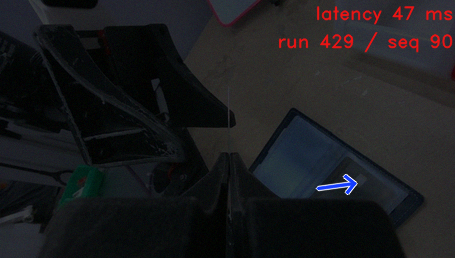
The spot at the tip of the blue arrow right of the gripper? yep
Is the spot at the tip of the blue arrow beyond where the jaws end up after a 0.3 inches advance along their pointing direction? yep
